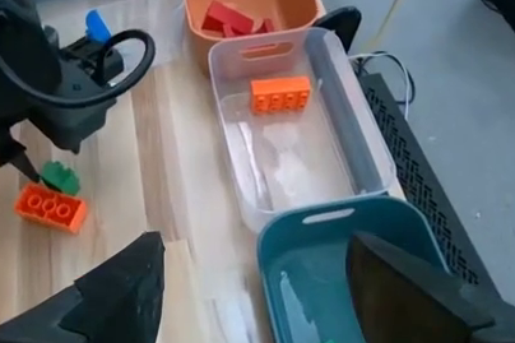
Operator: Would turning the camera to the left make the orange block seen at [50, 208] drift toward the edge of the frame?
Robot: no
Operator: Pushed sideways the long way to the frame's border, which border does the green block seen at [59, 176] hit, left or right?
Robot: right
